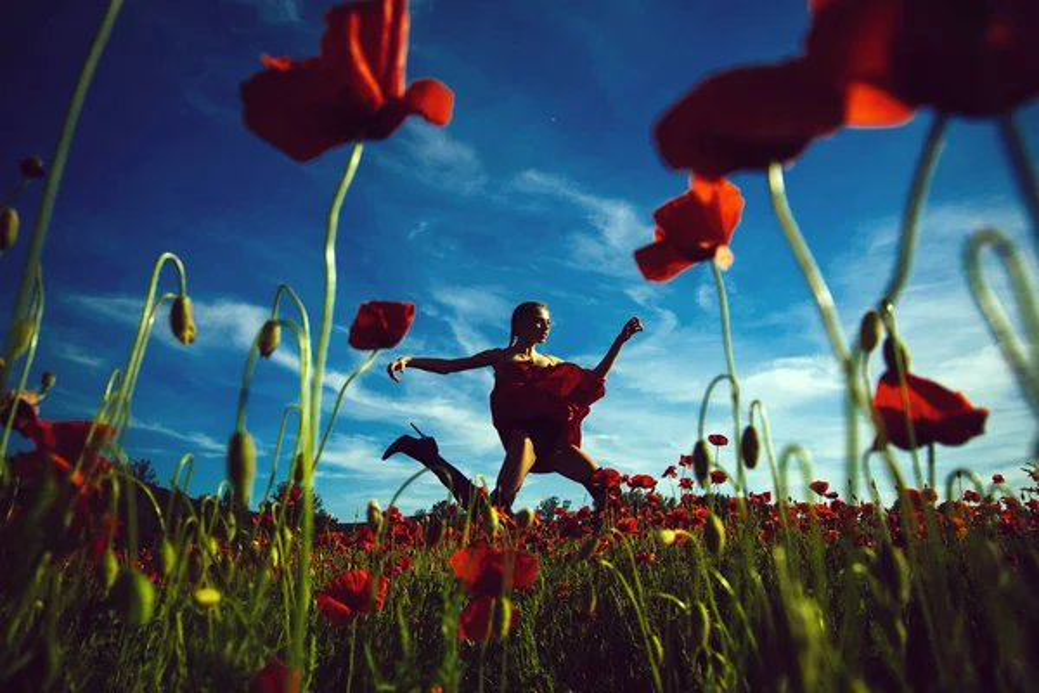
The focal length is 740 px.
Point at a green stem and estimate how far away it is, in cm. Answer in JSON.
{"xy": [316, 418], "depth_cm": 31.7}
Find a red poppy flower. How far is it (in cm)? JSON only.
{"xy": [748, 118], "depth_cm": 19.3}
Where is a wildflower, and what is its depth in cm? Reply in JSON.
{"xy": [691, 229], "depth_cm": 34.2}
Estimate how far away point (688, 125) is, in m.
0.201
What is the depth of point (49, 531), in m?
0.298
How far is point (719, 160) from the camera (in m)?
0.213
